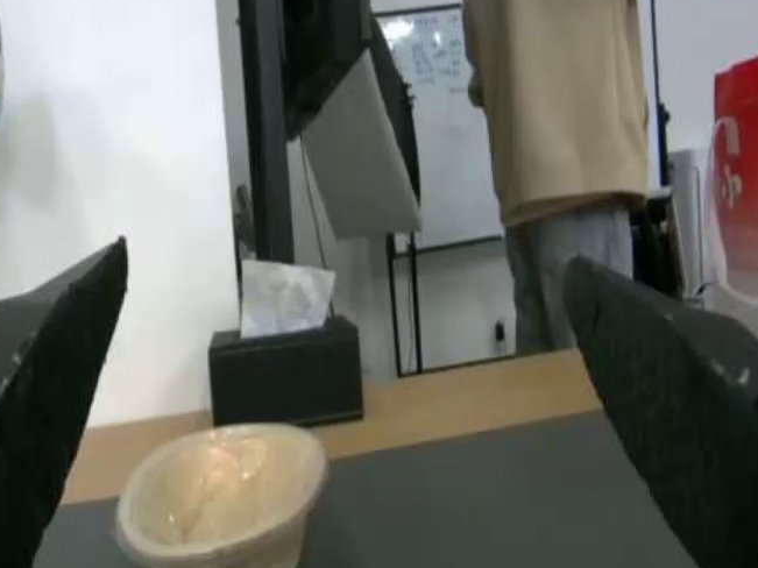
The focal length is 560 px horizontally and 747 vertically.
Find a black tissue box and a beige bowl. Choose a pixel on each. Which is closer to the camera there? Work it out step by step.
Black tissue box: at (298, 376), depth ~ 74.0 cm
Beige bowl: at (213, 508), depth ~ 47.7 cm
Compare the depths: 47.7 < 74.0
Closer: beige bowl
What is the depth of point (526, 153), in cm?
131.2
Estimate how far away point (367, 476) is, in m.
0.58
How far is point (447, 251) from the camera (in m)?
3.10
